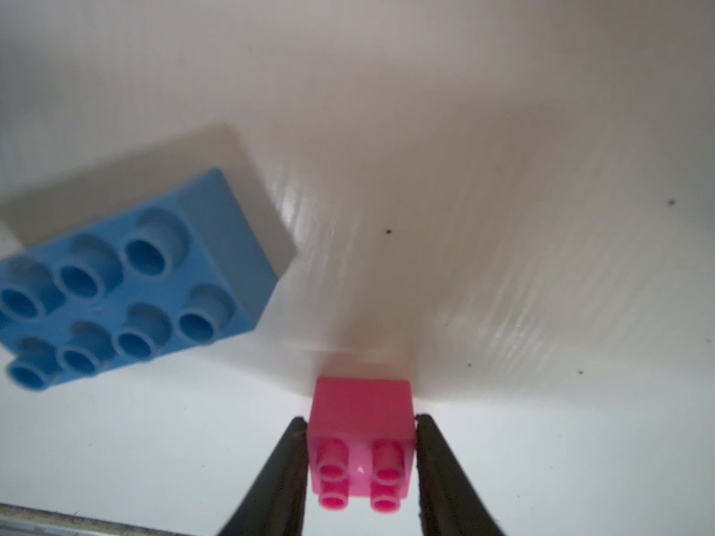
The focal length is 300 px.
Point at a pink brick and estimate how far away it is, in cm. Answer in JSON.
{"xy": [363, 401], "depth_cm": 9.1}
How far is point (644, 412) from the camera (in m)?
0.109
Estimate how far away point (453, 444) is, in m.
0.119
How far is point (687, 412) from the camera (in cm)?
10.8
